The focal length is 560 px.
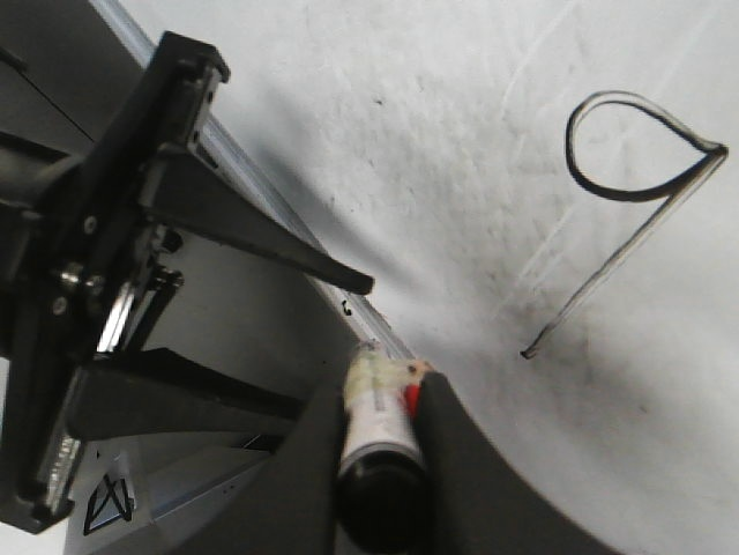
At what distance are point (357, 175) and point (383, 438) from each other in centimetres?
18.7

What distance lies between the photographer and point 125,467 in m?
0.535

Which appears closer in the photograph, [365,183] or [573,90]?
[573,90]

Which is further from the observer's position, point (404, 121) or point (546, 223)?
point (404, 121)

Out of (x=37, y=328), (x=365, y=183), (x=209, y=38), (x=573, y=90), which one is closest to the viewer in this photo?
(x=37, y=328)

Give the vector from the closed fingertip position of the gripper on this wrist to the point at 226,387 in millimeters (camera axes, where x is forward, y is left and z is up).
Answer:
(57, 46, -6)

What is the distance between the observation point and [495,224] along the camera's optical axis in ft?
0.710

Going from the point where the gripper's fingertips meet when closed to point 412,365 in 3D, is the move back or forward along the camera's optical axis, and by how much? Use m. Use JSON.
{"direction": "forward", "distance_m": 0.034}

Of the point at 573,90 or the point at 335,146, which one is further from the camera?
the point at 335,146

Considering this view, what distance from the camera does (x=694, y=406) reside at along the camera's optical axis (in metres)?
0.183

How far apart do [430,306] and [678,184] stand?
0.367ft

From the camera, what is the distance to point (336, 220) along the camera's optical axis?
0.913 feet

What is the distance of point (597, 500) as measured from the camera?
21.6cm

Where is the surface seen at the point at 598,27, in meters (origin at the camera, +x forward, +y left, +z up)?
(0.175, -0.069, 0.073)

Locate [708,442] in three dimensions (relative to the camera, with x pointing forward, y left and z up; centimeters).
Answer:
(18.2, -10.7, -5.6)

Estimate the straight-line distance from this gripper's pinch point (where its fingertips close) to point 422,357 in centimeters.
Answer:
14.6

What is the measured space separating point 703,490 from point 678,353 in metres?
0.047

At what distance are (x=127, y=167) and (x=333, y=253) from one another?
0.123 m

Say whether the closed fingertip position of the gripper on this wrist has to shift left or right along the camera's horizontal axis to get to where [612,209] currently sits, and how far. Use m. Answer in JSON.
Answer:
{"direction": "right", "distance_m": 0.077}

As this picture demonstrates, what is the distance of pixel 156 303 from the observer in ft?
0.768

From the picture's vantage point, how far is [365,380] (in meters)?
0.114

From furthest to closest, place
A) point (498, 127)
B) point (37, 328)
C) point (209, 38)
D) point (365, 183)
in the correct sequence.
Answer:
point (209, 38), point (365, 183), point (498, 127), point (37, 328)

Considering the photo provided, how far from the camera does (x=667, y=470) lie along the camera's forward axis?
0.636ft

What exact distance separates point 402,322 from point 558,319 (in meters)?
0.078

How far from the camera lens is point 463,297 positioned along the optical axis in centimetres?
23.6

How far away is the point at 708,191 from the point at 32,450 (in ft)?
0.700

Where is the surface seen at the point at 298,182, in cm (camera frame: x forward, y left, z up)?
(29.2, 3.9, 4.3)
